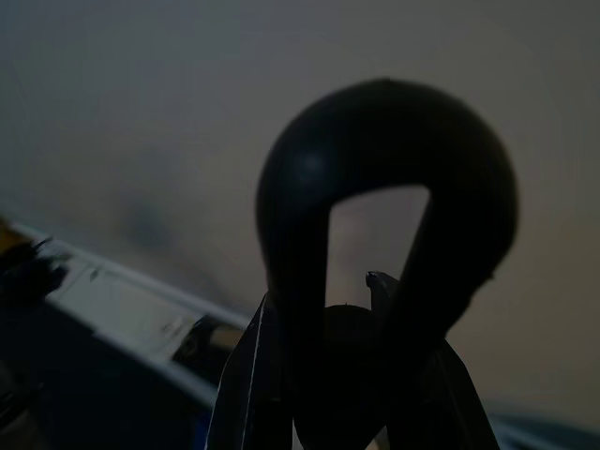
Tell me how far into the scene the point at (197, 298) sits, measured from the camera. No need to be exact. 88 centimetres.
How far from the camera would you say the point at (384, 145) is? No need to be exact. 5 centimetres.
Please tell me whether the point at (130, 335) or the black loop grip at pixel (389, 141) is farther from the camera. The point at (130, 335).
how about the point at (162, 375), is it farther than 50 centimetres from the camera
True or false? True.
